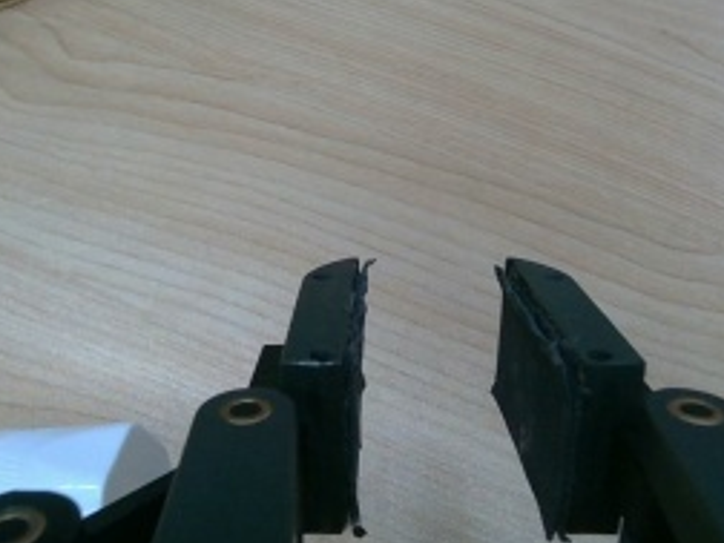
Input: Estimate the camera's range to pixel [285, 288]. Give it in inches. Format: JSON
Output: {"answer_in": 6.8}
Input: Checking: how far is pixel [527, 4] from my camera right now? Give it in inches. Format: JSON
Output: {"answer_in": 9.4}
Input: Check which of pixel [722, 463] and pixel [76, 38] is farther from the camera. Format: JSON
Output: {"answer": "pixel [76, 38]"}
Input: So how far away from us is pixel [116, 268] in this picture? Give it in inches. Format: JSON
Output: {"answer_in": 7.0}
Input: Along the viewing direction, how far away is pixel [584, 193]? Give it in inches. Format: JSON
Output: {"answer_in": 7.5}
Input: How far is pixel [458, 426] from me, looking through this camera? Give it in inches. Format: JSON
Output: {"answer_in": 6.0}
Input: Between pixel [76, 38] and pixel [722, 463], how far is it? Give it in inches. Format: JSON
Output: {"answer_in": 9.5}
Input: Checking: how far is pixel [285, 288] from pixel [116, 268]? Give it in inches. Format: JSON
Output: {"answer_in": 1.9}
